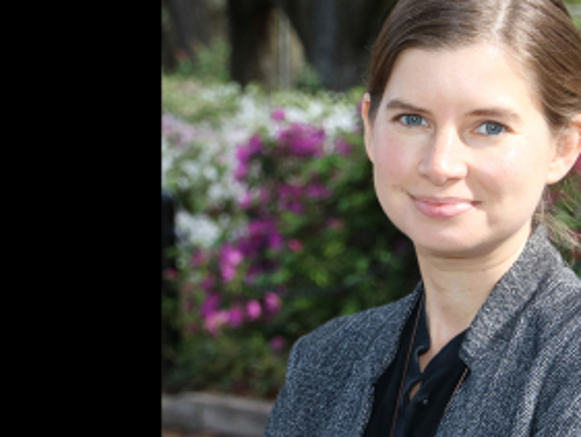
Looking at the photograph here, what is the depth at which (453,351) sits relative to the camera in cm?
201

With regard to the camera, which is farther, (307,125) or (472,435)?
(307,125)

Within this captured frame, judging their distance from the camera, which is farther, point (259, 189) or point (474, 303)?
point (259, 189)

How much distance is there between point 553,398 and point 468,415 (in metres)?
0.15

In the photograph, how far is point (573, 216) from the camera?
2.39m

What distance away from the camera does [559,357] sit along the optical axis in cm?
182

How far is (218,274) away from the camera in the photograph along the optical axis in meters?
7.97

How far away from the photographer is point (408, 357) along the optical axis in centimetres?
209

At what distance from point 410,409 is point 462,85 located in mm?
557

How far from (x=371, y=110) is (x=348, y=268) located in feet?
16.9

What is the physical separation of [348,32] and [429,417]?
1279cm

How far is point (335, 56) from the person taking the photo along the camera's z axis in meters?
14.6

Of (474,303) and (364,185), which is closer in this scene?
(474,303)

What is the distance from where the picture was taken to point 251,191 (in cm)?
793

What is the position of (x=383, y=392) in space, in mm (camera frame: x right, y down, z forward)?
(164, 308, 2077)

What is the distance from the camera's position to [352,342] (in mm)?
2200

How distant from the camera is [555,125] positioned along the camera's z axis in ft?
6.28

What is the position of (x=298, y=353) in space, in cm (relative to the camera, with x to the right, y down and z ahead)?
(2, 26, 225)

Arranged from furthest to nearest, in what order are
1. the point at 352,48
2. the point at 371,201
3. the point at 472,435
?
the point at 352,48 > the point at 371,201 > the point at 472,435

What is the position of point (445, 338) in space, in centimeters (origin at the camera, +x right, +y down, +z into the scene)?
(27, 21, 206)

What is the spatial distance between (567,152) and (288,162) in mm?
5862

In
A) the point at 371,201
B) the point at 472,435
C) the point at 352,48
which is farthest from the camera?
the point at 352,48

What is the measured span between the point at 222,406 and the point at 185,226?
72.3 inches
